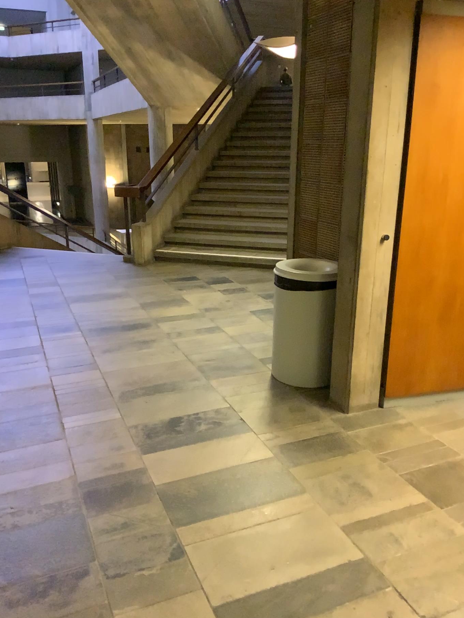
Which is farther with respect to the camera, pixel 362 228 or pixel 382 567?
pixel 362 228

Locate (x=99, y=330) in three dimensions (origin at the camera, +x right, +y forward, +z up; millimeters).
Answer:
(-1044, 4266, -170)

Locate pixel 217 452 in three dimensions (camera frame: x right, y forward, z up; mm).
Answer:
(-74, 2644, -703)

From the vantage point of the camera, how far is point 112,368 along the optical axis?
141 inches

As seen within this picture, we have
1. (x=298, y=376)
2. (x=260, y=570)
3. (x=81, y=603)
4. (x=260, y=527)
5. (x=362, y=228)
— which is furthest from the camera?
(x=298, y=376)

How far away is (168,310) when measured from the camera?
189 inches

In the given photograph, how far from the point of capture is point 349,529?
6.95 ft

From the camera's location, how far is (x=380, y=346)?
301 cm

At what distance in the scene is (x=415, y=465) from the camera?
2.54 m

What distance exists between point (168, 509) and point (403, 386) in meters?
1.58

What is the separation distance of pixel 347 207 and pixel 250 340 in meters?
1.64

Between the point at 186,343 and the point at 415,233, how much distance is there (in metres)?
1.89

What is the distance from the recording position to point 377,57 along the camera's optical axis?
2562 millimetres

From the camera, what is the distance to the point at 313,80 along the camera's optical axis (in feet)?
11.7

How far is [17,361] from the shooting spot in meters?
3.70

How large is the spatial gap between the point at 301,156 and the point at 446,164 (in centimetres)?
118

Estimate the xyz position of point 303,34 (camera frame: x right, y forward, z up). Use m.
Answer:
(0.49, 3.70, 1.88)

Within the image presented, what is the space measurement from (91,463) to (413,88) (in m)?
2.38

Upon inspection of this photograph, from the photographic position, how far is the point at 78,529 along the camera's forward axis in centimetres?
211

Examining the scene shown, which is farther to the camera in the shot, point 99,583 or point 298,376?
point 298,376

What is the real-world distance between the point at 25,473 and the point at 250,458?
103cm

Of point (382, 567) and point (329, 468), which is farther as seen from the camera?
point (329, 468)

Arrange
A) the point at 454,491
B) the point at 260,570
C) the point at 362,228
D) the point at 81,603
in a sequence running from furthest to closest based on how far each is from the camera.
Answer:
the point at 362,228 → the point at 454,491 → the point at 260,570 → the point at 81,603
